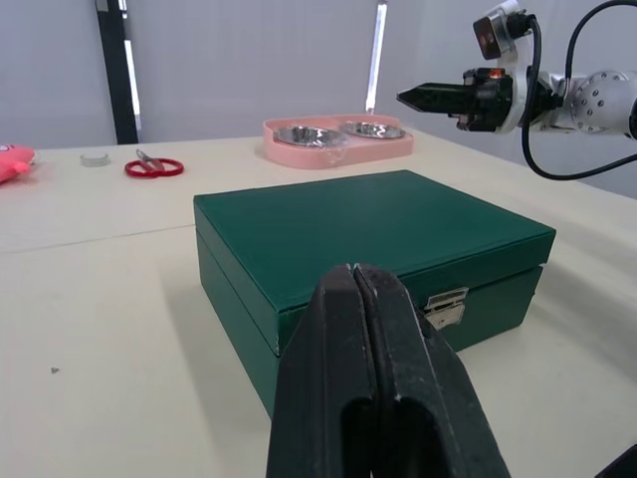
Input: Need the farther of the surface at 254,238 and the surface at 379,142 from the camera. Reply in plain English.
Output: The surface at 379,142 is the farther one.
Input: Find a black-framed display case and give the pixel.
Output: I can't spot any black-framed display case.
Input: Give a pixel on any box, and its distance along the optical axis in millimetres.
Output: 369,239, 258 mm
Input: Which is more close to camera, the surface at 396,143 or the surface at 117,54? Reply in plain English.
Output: The surface at 396,143 sits closer.
